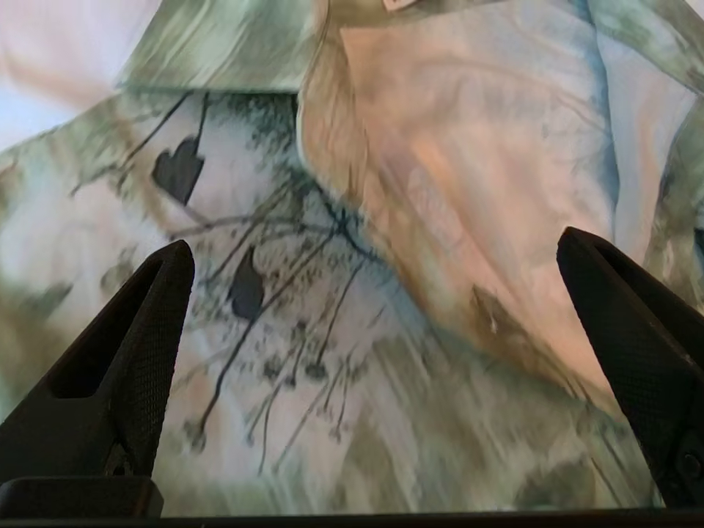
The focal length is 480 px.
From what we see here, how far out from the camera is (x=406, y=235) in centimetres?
17.1

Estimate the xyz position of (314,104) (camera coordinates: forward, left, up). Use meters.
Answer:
(0.146, 0.012, 0.048)

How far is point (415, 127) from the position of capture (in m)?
0.211

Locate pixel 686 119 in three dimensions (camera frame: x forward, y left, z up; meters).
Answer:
(0.229, -0.156, 0.067)

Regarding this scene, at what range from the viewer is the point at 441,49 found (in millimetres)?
225

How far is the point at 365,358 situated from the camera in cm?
18.9

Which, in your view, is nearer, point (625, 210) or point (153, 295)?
point (153, 295)

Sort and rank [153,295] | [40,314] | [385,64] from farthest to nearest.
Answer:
[385,64] > [40,314] > [153,295]

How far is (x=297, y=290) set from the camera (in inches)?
7.25

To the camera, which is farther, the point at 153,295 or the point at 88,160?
the point at 88,160

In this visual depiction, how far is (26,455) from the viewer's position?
0.071m

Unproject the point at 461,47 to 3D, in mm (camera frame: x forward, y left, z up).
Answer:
(229, -51, 102)

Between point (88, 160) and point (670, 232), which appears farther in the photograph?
point (670, 232)

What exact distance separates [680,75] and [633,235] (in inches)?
3.08

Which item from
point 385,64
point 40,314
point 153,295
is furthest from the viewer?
point 385,64

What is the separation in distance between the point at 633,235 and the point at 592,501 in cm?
11.9

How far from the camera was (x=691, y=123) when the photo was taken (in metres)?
0.229

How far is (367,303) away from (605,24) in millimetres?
186

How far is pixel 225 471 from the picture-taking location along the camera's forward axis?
17.2cm

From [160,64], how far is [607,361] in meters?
0.169

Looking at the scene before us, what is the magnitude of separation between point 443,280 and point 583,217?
0.096 meters

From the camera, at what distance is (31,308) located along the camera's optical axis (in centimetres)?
15.4

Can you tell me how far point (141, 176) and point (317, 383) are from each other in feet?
0.334
